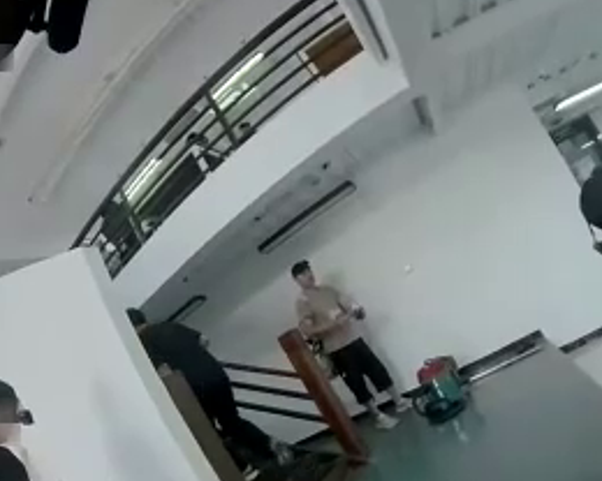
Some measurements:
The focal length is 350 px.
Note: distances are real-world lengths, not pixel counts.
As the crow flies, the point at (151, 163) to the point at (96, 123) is 3.07 metres.
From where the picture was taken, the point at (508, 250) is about 3.20 metres away.
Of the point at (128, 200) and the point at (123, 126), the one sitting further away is the point at (123, 126).
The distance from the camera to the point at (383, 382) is 3.23 metres.
